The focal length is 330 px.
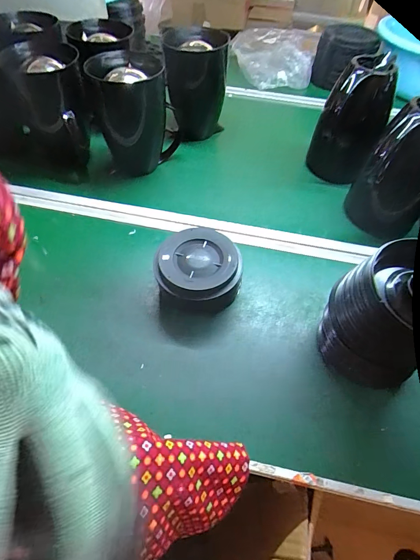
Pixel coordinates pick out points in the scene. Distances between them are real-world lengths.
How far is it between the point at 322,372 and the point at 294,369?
1.46 inches

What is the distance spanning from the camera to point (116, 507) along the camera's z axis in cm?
12.0

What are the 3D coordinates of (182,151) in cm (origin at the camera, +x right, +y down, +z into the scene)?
(-6.1, -28.7, 73.6)

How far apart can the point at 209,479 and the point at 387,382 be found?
25.0cm

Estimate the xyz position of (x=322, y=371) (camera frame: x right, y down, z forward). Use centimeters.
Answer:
(14.8, 12.1, 43.4)

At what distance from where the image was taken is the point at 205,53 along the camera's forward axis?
0.628m

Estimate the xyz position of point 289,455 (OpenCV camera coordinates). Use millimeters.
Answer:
(90, 198, 372)

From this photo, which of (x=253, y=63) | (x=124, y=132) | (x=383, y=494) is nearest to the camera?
(x=383, y=494)

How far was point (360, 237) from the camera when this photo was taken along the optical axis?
62.6 cm

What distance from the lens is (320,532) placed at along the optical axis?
2.101ft

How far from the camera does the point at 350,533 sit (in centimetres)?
64.1

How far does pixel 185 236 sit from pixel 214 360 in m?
0.183

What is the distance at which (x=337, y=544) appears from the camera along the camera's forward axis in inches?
25.22

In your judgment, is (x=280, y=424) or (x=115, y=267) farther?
(x=115, y=267)

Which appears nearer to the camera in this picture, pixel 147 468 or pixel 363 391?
pixel 147 468

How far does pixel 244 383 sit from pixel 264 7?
203.4 centimetres

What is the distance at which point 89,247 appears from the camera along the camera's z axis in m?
0.553

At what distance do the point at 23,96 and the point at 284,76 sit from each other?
691 millimetres

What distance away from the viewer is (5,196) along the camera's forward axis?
190 millimetres

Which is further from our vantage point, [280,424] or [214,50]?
[214,50]

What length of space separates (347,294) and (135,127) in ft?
1.521

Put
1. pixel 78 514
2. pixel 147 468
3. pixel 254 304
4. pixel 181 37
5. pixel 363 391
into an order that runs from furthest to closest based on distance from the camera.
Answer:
pixel 181 37 → pixel 254 304 → pixel 363 391 → pixel 147 468 → pixel 78 514

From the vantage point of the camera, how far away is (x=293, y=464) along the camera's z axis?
366 mm
